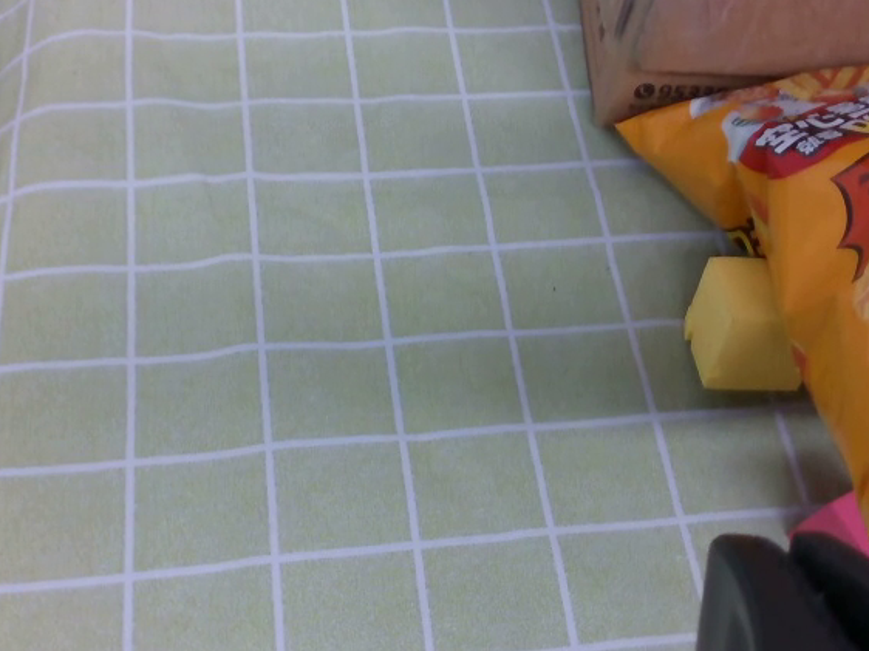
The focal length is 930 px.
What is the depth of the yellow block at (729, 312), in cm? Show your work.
Real size ≈ 5.2 cm
Opposite edges: (713, 257), (753, 390)
Apparent size = √((753 − 713)² + (390 − 257)²) = 139 px
Distance = focal length × real size / apparent size = 930 × 5.2 / 139 = 34.8 cm
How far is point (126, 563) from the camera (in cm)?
31.8
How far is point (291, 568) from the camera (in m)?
0.321
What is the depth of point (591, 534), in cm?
33.5
